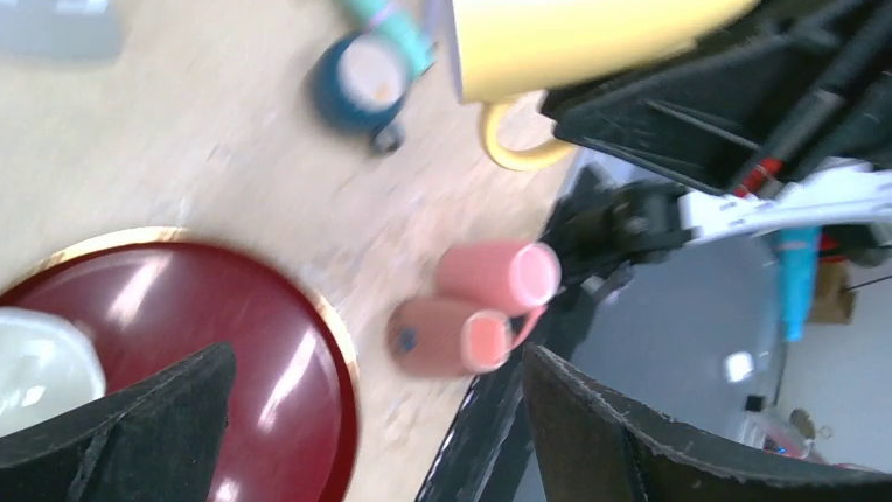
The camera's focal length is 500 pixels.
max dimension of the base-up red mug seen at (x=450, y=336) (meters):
0.14
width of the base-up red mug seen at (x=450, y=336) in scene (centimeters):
6
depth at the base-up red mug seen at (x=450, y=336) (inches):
17
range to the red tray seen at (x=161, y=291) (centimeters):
39
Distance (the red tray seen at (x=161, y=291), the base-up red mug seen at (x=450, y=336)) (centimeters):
23
